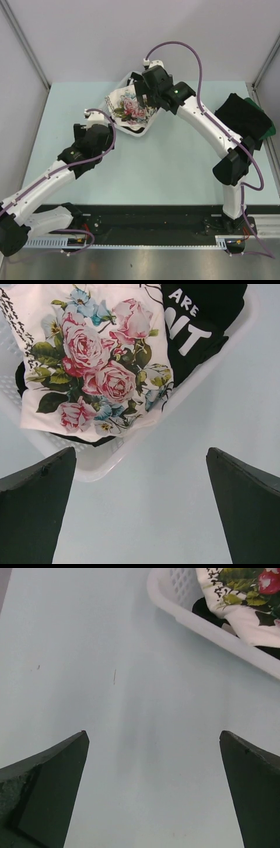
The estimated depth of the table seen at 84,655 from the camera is thirty-nine centimetres.
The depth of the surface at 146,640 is thirty-seven centimetres.
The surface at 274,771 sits eight centimetres from the camera.
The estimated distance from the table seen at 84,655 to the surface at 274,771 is thirty-five centimetres.
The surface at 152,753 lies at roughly thirty-three centimetres from the camera.
